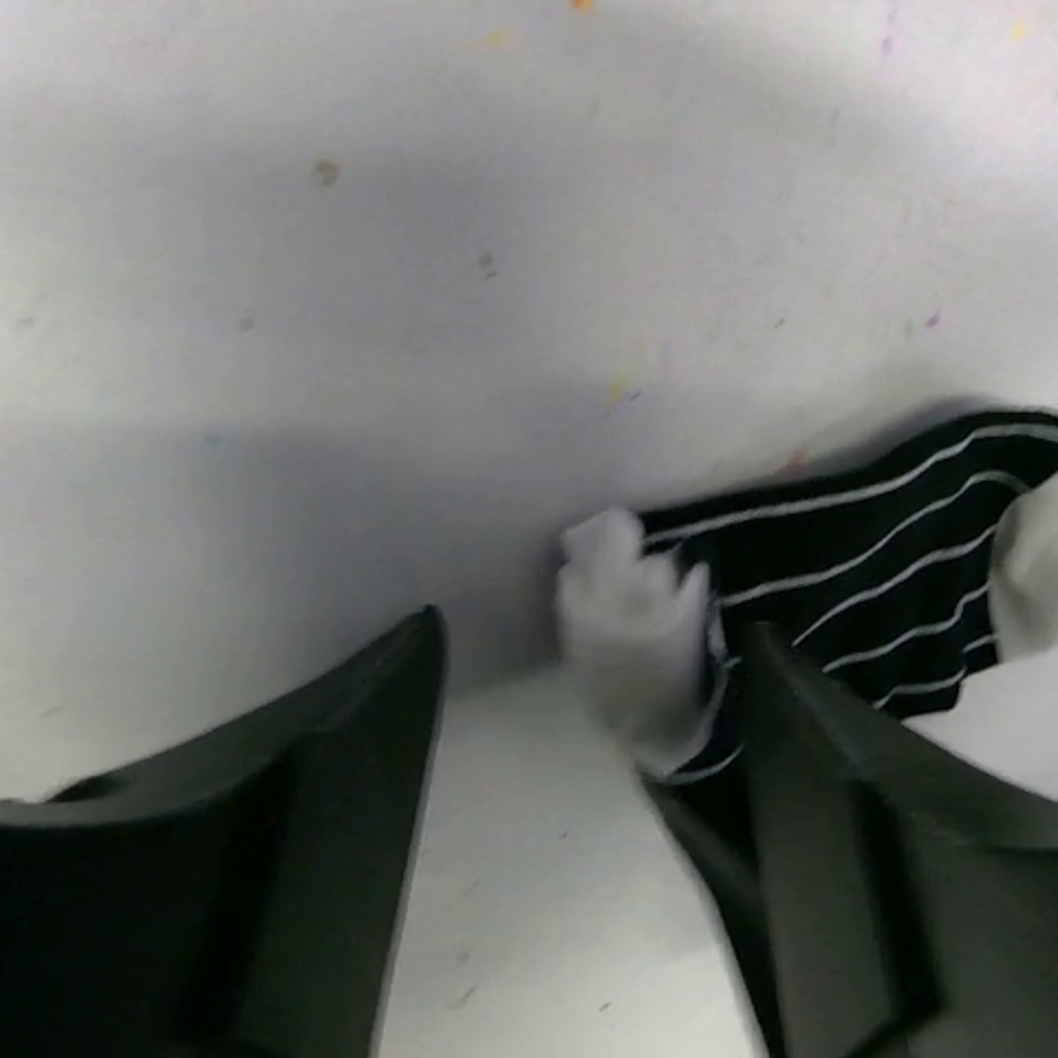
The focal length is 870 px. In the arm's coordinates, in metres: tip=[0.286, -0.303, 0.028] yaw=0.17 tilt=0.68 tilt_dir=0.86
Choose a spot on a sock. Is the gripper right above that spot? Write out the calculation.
Sock: pixel (933, 563)
Spot straight below the gripper: (568, 614)
Offset right in the picture ≈ 0.094 m
Offset up in the picture ≈ -0.014 m (measured parallel to the ground, though from here the point appears above the landing spot)
Picture right, in the arm's axes = (cos(yaw), sin(yaw)) = (cos(0.17), sin(0.17)) = (0.986, 0.169)
Picture up, in the arm's axes = (-sin(yaw), cos(yaw)) = (-0.169, 0.986)
Move = offset right * picture right + offset up * picture up = 0.094 * (0.986, 0.169) + (-0.014) * (-0.169, 0.986) = (0.095, 0.002) m
New position = tip + move = (0.286, -0.303) + (0.095, 0.002) = (0.381, -0.301) m
Distance to move = sqrt(0.095^2 + 0.002^2) = 0.095 m
Lined up (within 0.02 m)? 0.095 >= 0.02, so no
